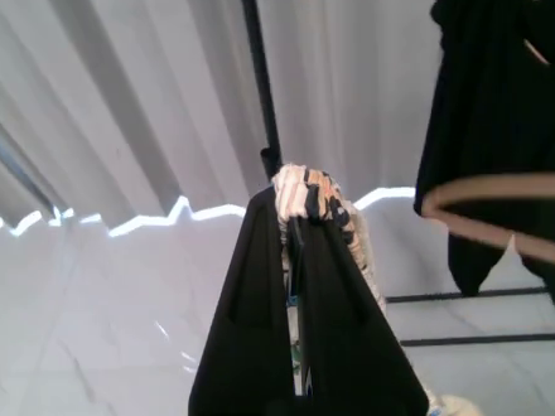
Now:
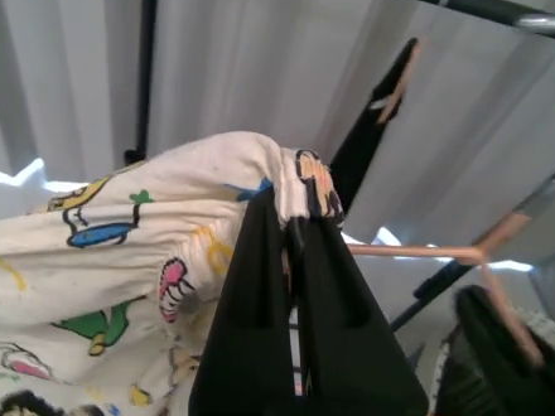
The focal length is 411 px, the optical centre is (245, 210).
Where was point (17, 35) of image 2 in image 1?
[138, 93]
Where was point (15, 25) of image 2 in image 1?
[135, 84]
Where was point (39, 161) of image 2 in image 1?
[183, 198]
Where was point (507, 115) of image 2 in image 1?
out of view
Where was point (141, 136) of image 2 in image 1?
[274, 125]
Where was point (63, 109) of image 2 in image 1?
[191, 143]
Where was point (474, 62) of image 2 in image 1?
out of view
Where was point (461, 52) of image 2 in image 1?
out of view
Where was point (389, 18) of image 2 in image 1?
out of view
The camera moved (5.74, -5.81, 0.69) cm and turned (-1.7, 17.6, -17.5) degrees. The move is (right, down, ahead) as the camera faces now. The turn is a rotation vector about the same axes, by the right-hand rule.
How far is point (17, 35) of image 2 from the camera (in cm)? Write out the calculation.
Same point in image 1: (138, 93)
Lens distortion: small
Without the rotation = (138, 93) rotated by (1.7, -17.6, 17.5) degrees = (38, 13)
Shift in y = 13 − 35 = -22 px
Pixels from centre = 13 − 210 = -197 px
Depth = (focal length × move down − pixels from centre × move ahead) / shift = (411 × (-5.81) − (-197) × 0.69) / (-22) = (-2387.91 − (-135.93)) / (-22) = -2251.98 / (-22) = 102.4 cm
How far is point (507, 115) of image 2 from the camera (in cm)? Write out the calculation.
Same point in image 1: out of view, so can't triangulate
Depth by eye ≈ 112.5 cm
